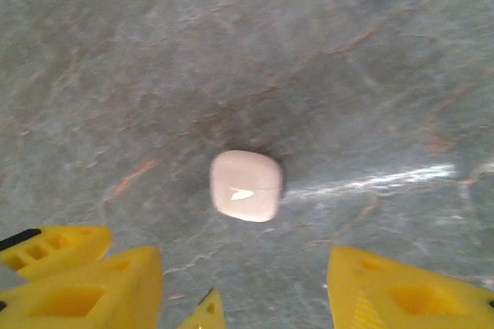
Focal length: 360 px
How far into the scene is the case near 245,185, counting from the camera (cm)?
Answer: Close to 22.2 centimeters.
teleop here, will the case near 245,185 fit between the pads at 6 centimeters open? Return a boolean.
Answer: True
